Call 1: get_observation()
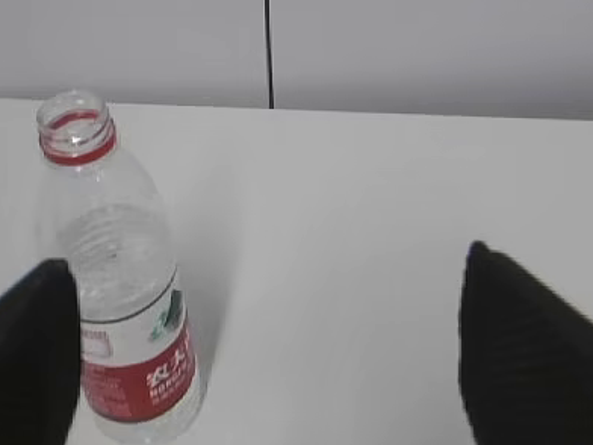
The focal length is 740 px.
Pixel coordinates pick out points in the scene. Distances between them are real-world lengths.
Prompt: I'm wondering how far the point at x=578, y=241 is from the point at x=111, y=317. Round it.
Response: 14 inches

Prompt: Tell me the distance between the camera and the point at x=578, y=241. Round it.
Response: 21 inches

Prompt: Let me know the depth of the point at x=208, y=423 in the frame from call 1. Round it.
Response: 18 inches

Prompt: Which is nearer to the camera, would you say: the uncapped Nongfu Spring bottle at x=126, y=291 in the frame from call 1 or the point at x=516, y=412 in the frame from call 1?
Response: The point at x=516, y=412 in the frame from call 1

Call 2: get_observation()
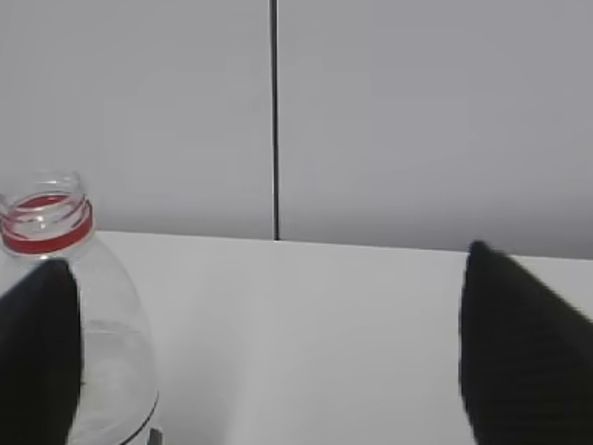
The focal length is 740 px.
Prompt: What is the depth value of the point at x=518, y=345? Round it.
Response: 4 inches

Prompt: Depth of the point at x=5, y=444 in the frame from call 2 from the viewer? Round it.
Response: 4 inches

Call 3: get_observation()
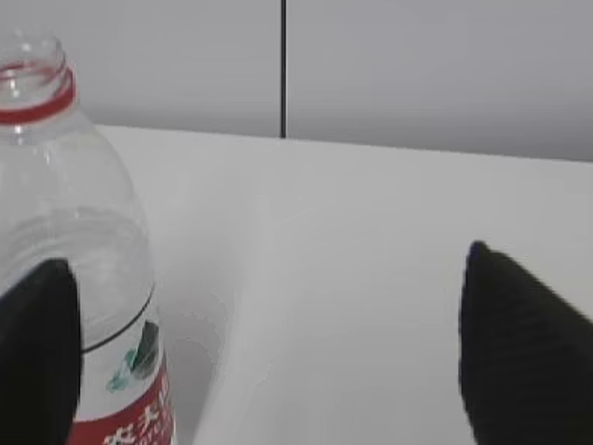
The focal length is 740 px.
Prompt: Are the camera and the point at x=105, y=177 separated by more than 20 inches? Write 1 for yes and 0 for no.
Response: 0

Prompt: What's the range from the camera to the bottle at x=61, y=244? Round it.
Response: 9 inches

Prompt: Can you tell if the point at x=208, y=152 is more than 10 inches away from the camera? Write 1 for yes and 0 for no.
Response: 1

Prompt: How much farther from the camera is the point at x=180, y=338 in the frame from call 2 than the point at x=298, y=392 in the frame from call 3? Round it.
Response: 5 inches

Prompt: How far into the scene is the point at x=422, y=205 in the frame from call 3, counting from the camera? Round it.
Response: 20 inches

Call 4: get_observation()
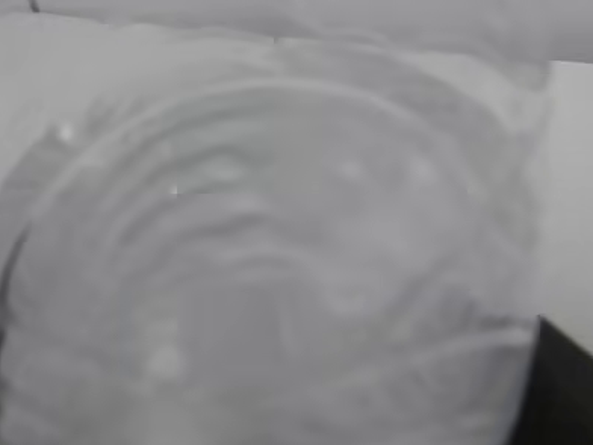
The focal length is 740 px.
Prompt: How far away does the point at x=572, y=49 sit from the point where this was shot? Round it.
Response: 14 inches

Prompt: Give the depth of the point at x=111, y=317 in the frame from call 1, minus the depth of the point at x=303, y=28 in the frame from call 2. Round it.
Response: -7 inches

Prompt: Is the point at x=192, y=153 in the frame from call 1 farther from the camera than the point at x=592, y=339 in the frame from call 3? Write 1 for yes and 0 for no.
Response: 1

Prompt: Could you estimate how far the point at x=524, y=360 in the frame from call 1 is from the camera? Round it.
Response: 4 inches

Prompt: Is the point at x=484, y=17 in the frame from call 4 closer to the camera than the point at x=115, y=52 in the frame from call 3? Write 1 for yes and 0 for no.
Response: 1

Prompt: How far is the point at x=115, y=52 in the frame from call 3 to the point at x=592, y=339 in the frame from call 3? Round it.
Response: 20 inches

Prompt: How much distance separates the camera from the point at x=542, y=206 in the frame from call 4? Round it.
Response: 11 inches

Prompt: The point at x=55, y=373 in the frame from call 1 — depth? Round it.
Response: 4 inches

